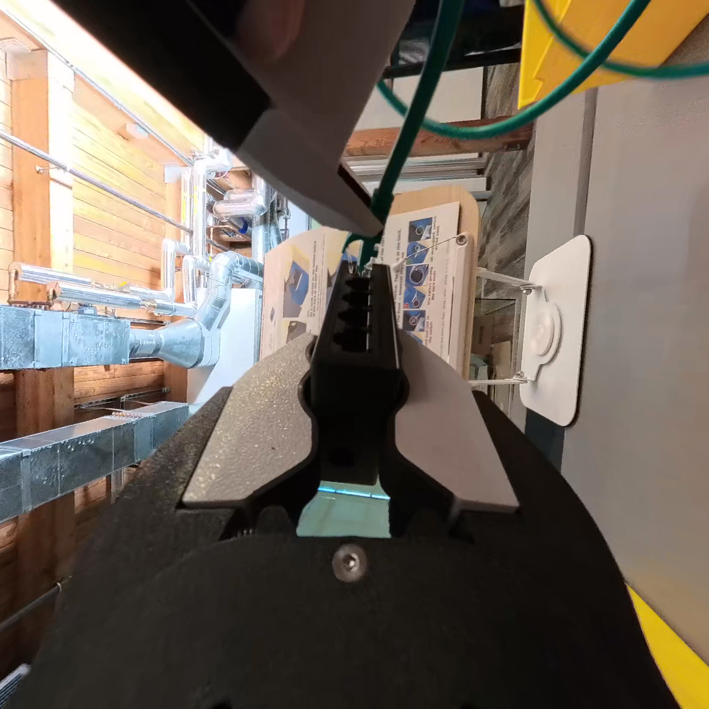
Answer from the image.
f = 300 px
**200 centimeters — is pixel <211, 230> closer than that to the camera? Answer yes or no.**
no

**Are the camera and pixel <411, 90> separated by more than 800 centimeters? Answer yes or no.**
no

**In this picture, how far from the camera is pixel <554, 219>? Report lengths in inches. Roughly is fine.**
about 17 inches

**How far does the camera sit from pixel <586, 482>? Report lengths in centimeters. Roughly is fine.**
about 31 centimeters

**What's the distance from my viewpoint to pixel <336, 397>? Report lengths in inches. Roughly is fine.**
about 3 inches

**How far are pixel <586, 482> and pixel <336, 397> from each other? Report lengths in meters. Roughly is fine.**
about 0.36 meters

